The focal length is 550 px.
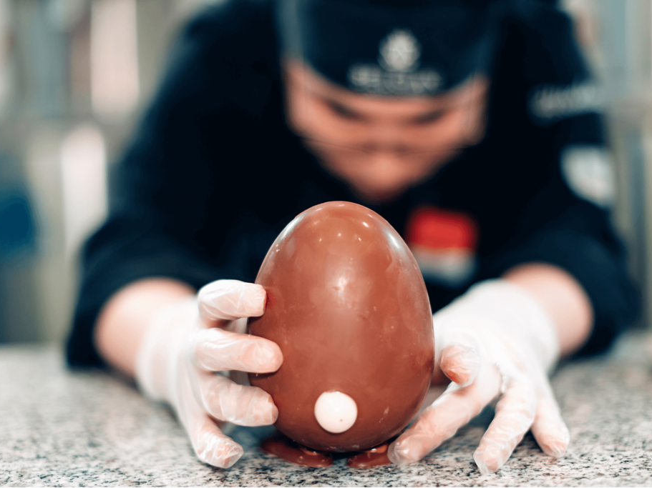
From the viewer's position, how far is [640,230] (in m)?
1.38

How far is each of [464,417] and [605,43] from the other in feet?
4.90

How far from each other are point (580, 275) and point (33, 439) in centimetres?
72

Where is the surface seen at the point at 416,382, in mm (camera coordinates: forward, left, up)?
(409, -67, -103)

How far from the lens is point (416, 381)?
1.34 feet

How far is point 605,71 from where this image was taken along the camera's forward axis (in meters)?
1.54

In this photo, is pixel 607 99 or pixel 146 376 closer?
pixel 146 376

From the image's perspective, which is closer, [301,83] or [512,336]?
[512,336]

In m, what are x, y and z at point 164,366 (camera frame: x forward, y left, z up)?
(0.61, 0.18, -0.13)

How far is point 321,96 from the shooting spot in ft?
2.71

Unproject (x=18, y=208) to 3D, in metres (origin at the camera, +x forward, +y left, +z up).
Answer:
(1.65, 0.91, 0.10)

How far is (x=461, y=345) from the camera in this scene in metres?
0.43

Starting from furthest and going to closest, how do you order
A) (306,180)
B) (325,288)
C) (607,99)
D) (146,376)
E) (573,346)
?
(607,99) > (306,180) > (573,346) > (146,376) > (325,288)

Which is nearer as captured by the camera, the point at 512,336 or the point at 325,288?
the point at 325,288

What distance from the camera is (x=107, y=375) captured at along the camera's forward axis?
78 cm

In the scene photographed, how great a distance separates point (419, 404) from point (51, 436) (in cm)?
36

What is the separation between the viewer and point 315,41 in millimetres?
801

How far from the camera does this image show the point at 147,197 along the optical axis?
2.87 ft

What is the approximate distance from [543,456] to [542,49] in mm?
782

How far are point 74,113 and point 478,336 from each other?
160cm

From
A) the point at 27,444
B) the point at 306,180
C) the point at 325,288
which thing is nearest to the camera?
the point at 325,288

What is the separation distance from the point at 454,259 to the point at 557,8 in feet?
1.71

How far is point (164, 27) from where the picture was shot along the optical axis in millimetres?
1799
